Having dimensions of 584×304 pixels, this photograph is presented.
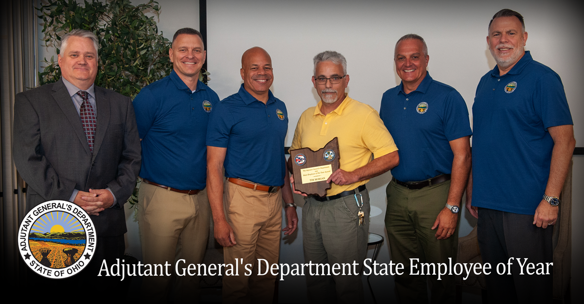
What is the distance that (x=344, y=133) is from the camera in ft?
7.75

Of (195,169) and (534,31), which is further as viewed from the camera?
(534,31)

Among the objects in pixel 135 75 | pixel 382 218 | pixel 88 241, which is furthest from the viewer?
pixel 382 218

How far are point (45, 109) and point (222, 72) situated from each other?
1.85 metres

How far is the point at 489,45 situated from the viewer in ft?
7.62

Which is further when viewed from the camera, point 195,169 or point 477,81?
point 477,81

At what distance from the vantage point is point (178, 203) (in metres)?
2.45

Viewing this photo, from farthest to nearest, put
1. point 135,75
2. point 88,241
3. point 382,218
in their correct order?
1. point 382,218
2. point 135,75
3. point 88,241

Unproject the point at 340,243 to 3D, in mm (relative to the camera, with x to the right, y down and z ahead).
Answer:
(308, 576, 2314)

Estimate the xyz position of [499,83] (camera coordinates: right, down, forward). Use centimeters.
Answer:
(126, -41, 223)

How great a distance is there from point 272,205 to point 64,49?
1569 millimetres

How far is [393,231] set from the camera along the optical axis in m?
2.60

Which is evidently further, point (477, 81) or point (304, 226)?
point (477, 81)

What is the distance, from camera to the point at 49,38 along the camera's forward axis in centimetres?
304

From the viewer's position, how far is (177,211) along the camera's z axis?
2.44 metres

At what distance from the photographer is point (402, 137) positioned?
8.11ft

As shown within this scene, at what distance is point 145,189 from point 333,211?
4.18 ft

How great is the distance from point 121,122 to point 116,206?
508mm

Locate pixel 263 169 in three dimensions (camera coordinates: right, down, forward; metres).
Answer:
(-0.19, 0.11, 2.46)

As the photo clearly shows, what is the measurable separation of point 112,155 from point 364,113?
158 centimetres

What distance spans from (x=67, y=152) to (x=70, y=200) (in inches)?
10.7

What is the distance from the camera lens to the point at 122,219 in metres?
2.29

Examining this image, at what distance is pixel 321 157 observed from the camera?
232 cm
